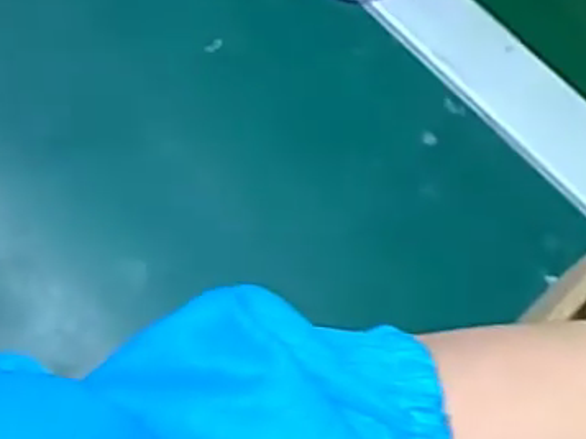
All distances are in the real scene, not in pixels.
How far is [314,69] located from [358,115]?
0.03 metres

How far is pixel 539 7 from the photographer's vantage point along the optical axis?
0.49 metres

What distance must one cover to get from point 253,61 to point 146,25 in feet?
0.19

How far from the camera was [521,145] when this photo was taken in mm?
436

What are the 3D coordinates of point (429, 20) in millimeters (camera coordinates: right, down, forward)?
(67, -98, 456)

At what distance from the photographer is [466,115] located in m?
0.44

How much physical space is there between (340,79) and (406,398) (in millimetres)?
223

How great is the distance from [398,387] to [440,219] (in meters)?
0.18

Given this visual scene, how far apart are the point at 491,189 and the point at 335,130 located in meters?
0.07

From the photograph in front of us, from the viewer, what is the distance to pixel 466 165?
0.43 m

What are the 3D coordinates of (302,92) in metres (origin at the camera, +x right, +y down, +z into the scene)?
(0.005, -0.061, 0.439)

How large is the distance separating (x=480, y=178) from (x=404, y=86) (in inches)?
2.23

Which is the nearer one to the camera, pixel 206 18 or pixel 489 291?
pixel 489 291

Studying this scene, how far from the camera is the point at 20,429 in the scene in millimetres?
196

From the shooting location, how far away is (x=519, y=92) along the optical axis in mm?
445

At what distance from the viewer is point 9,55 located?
43.8 cm

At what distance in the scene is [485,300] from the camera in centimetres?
41.2

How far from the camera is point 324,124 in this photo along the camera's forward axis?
435 mm

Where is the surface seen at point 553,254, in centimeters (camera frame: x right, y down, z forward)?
(11.4, 1.4, 41.9)
